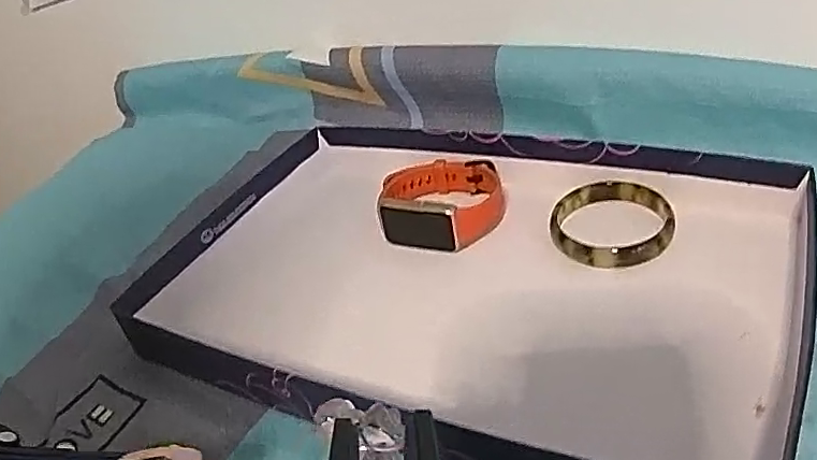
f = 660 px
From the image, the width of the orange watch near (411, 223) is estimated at 64 mm.
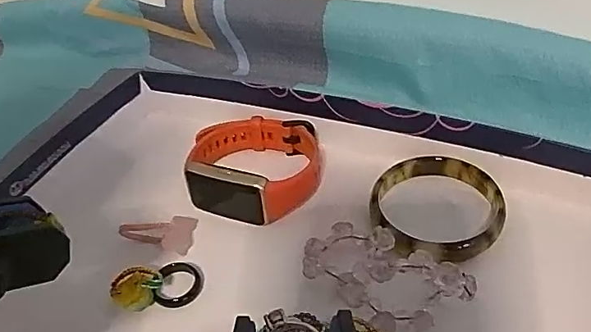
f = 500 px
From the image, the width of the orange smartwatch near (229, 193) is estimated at 63 mm.
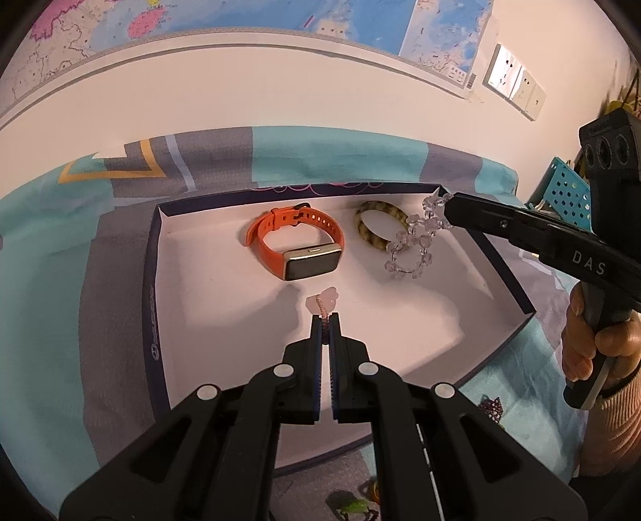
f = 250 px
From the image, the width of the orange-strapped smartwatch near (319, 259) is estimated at 68 mm.
